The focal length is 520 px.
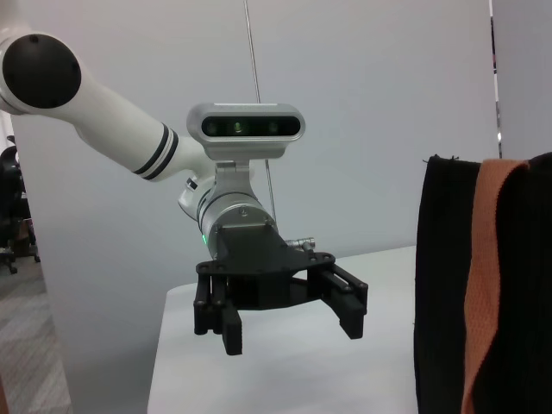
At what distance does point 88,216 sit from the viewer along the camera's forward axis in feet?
2.783

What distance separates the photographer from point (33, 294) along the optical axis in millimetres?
3700

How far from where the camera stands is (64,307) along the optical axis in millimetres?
866

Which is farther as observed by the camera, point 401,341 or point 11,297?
point 11,297

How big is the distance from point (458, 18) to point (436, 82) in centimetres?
10.7

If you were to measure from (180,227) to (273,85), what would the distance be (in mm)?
278

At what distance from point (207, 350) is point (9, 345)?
8.612 feet

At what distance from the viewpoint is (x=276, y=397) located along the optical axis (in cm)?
45.9

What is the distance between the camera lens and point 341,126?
0.868 m

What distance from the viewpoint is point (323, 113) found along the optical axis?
86.0 cm

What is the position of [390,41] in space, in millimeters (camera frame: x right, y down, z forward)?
(177, -272, 858)

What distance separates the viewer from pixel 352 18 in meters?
0.845

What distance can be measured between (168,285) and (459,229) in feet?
2.202

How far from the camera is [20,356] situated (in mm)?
2591

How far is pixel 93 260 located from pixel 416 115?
0.586m

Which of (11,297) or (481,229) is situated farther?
(11,297)

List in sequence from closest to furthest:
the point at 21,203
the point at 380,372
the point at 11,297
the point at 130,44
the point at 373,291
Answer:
the point at 380,372
the point at 373,291
the point at 130,44
the point at 11,297
the point at 21,203

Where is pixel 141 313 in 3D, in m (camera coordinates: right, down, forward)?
(-0.236, 0.177, 0.881)

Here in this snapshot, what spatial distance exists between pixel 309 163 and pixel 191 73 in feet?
0.778

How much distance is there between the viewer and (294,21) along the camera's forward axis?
834 mm

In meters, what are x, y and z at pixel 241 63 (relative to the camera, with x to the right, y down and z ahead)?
(-0.065, -0.230, 0.833)

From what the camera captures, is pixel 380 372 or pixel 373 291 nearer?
pixel 380 372

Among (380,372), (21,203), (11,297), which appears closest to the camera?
(380,372)
